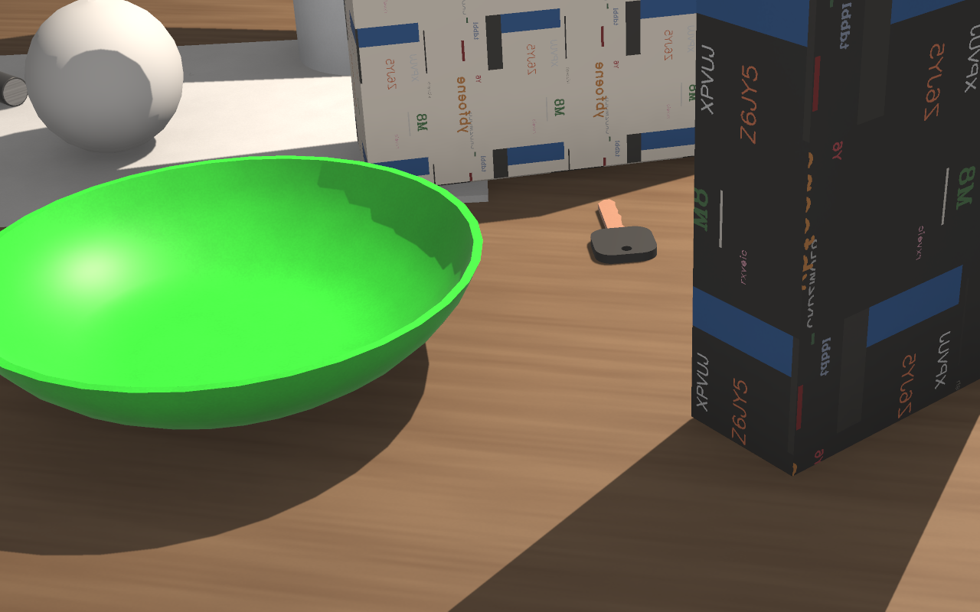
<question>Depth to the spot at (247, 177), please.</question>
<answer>56.3 centimetres</answer>
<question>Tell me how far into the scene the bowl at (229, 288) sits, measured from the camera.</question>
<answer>54.5 centimetres</answer>
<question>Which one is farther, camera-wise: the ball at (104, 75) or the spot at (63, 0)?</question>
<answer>the spot at (63, 0)</answer>
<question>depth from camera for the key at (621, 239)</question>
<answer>56.6 centimetres</answer>
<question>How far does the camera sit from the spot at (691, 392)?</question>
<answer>45.7 centimetres</answer>
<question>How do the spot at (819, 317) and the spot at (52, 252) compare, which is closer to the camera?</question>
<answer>the spot at (819, 317)</answer>
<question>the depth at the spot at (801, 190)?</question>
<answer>39.0 centimetres</answer>
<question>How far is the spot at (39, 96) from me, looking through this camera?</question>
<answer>63.9 centimetres</answer>
